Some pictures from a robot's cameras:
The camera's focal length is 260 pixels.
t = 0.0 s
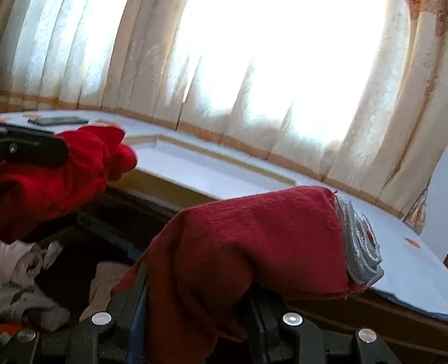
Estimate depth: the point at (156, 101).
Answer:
81.4 cm
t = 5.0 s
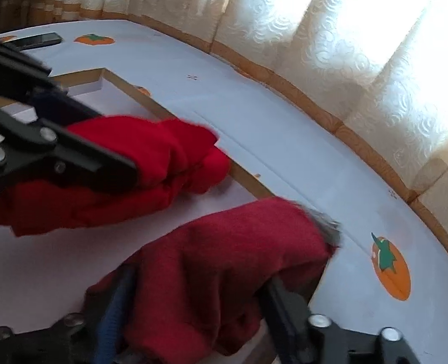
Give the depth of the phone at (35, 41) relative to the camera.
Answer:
33.3 cm
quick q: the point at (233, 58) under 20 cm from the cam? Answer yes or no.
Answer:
no
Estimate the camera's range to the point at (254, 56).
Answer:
45.4 cm
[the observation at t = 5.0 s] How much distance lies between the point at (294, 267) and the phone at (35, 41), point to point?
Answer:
53.8 cm
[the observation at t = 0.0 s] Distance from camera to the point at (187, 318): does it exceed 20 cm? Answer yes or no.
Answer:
no
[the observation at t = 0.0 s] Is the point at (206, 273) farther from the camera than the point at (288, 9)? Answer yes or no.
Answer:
no
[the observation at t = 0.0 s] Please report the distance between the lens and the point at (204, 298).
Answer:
7.8 cm
